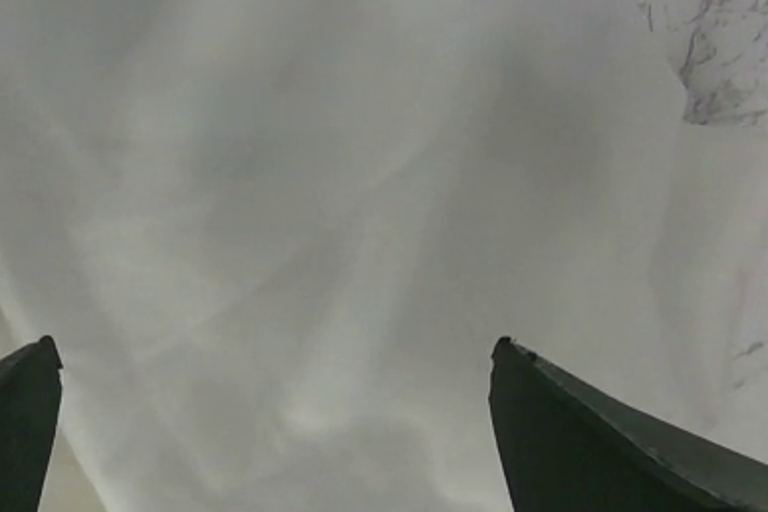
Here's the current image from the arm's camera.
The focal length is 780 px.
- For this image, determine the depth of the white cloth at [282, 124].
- Approx. 20.4 centimetres.
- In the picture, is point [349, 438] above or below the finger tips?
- Below.
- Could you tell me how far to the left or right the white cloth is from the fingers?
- Right by 0.3 centimetres.
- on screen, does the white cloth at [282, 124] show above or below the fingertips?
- Above.
